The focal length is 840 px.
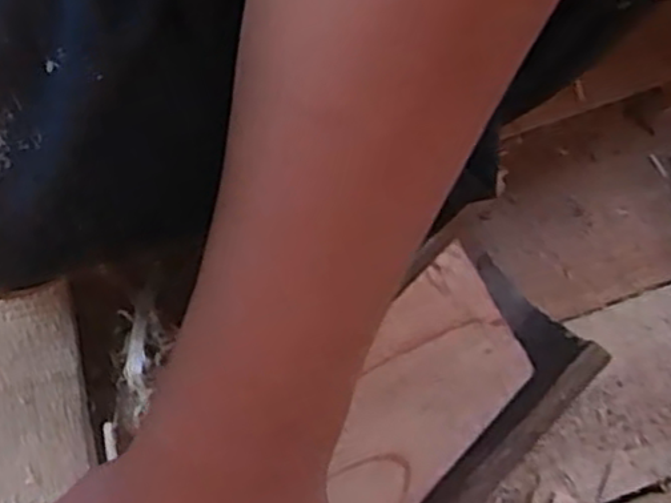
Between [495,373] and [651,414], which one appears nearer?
[495,373]

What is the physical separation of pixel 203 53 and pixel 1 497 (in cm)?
19.5

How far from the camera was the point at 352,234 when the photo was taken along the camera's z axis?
0.198 m

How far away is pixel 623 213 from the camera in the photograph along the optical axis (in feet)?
1.297

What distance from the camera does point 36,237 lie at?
215mm

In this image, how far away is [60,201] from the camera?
211mm

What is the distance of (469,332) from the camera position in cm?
31.7

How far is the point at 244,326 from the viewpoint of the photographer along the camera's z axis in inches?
7.98

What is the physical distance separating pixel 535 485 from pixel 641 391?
6.0 cm

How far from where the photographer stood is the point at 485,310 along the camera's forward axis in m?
0.320

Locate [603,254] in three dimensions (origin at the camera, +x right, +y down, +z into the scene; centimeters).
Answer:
(11.5, 0.0, 38.8)

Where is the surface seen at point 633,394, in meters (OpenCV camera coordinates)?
(0.120, 0.057, 0.374)

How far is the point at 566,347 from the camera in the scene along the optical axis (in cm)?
34.7

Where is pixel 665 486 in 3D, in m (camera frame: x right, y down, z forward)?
(0.129, 0.092, 0.371)

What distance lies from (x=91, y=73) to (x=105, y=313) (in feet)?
0.567

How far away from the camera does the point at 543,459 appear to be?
0.364 m

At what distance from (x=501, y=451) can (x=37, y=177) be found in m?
0.204

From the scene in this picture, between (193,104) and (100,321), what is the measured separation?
16.1 centimetres

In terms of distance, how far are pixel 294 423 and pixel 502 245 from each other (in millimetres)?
194
